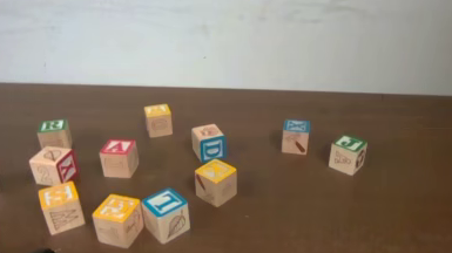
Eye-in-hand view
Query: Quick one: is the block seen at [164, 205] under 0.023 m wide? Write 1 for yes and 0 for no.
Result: 0
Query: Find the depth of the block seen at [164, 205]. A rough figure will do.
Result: 13 in
